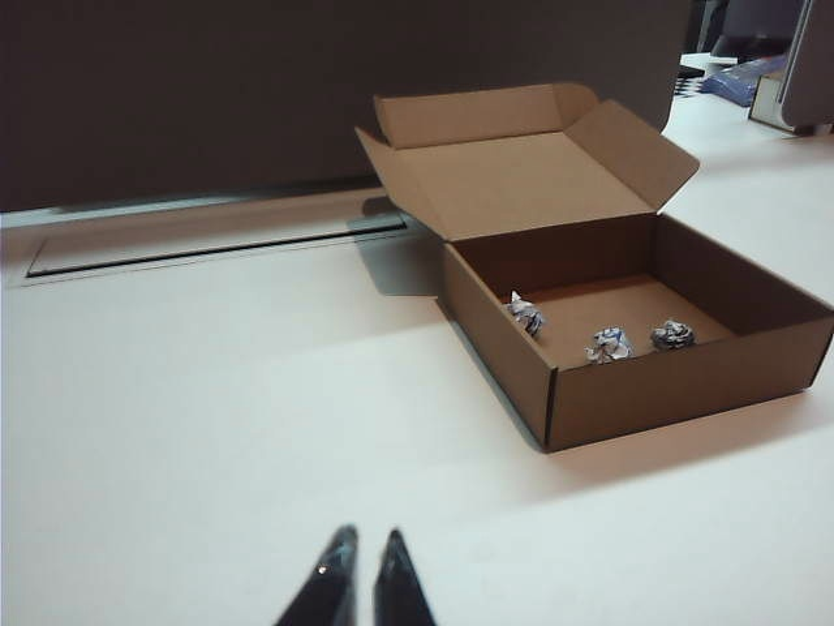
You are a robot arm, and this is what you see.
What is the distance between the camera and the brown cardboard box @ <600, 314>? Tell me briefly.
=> The brown cardboard box @ <600, 314> sits about 49 centimeters away.
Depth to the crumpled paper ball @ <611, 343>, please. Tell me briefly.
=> Depth: 41 centimeters.
